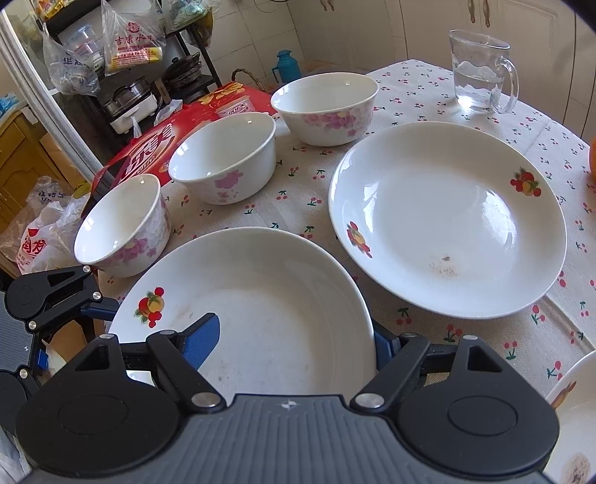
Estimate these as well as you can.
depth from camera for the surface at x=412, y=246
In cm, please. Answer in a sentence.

From where the picture was taken, the surface at x=412, y=246 is about 18.3 cm away.

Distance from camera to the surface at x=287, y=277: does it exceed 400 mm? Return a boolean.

False

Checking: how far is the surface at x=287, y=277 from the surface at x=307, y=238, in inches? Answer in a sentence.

Between the surface at x=287, y=277 and the surface at x=307, y=238, the distance is 2.5 in.

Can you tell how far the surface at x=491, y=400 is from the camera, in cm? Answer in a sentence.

The distance from the camera to the surface at x=491, y=400 is 4.7 cm.

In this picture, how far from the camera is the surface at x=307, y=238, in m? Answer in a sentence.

Looking through the camera, the surface at x=307, y=238 is about 0.214 m away.

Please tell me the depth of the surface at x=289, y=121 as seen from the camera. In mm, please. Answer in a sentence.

The estimated depth of the surface at x=289, y=121 from the camera is 243 mm.

